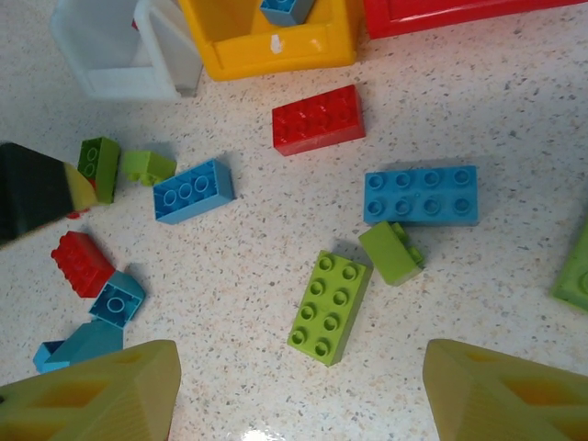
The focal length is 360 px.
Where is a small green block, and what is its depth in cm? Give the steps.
Pixel: (392, 251)
Edges: (374, 226), (410, 278)
Size in pixels = √((410 − 374)² + (278 − 226)²) = 63 px
Real size ≈ 3.4 cm
Distance = focal length × real size ÷ size in pixels = 360 × 3.4 ÷ 63 = 19.4 cm
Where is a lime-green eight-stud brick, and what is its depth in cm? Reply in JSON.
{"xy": [329, 307], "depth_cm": 21.9}
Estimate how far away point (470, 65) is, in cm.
23.0
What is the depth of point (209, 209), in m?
0.290
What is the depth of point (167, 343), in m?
0.087
